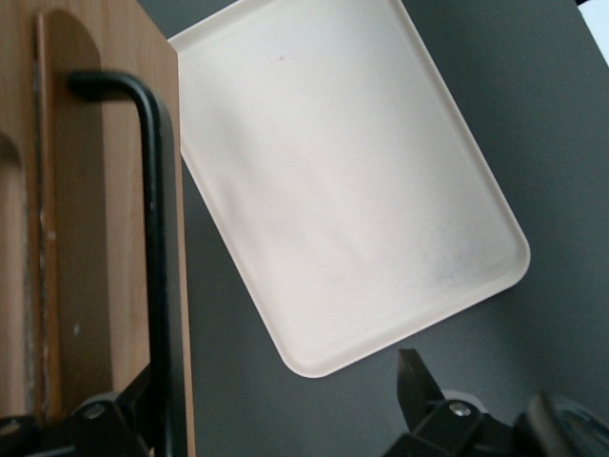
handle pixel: [157, 239]
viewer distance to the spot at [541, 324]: 36 cm
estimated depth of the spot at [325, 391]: 37 cm
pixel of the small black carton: No small black carton in view
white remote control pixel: White remote control not visible
